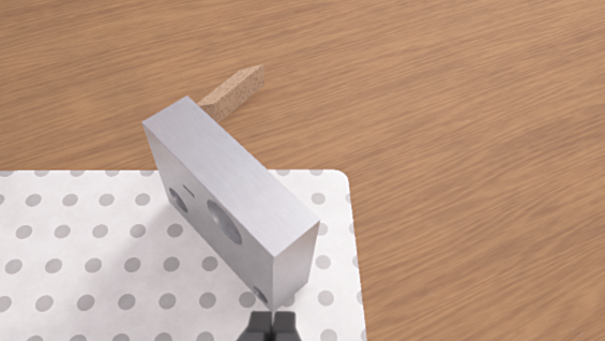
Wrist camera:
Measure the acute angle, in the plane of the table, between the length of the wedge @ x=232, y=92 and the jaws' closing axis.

52°

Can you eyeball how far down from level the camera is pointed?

54°

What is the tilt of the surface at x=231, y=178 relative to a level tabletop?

0°

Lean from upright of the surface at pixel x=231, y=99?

1°

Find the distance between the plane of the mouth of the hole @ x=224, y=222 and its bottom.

0.3 inches

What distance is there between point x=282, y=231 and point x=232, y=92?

9.7 inches

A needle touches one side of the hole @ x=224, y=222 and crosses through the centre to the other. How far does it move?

1.7 inches

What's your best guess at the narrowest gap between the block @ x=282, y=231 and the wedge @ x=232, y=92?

2.9 inches

